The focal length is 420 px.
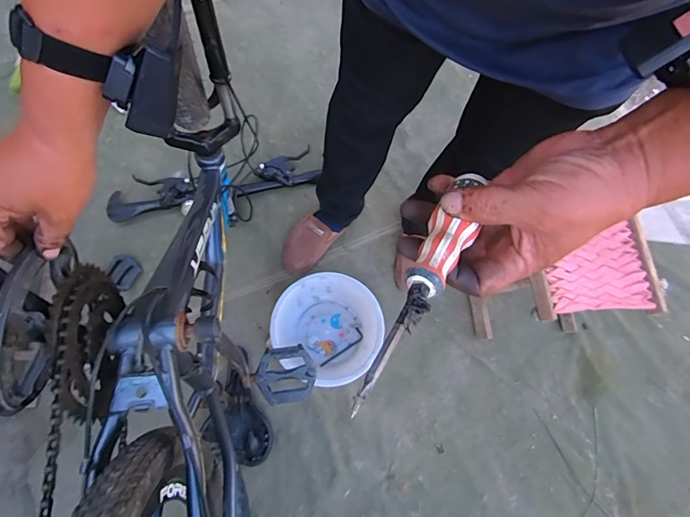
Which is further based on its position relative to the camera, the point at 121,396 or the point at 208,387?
the point at 208,387

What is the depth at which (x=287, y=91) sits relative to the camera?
1176 millimetres

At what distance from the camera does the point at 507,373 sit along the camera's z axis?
0.995 meters

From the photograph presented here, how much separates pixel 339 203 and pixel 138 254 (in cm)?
50.9

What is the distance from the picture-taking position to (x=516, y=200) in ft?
0.822

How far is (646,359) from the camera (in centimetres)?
101.5

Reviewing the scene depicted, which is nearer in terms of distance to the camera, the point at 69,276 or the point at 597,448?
the point at 69,276

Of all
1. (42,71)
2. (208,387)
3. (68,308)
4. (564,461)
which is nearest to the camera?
(42,71)

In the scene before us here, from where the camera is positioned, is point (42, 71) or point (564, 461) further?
point (564, 461)

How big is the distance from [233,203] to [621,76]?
2.672 feet

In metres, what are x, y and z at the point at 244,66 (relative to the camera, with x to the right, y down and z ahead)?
(-0.281, -0.537, 1.163)

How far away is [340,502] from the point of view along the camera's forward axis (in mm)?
877

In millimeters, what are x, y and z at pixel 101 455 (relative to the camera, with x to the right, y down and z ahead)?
(-240, 195, 412)

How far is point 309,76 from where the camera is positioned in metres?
1.184

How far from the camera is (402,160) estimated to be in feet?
3.773

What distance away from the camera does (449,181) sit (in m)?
0.321

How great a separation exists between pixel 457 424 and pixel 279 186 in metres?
0.718

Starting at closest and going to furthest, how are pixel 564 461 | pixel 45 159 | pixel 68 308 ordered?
pixel 45 159 < pixel 68 308 < pixel 564 461

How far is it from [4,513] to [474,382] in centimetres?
102.5

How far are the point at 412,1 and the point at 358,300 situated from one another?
2.091 ft

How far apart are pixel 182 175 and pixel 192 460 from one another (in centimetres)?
85.9

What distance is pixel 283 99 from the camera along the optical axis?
1170 mm

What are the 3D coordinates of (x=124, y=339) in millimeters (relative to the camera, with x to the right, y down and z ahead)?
(-233, 85, 440)
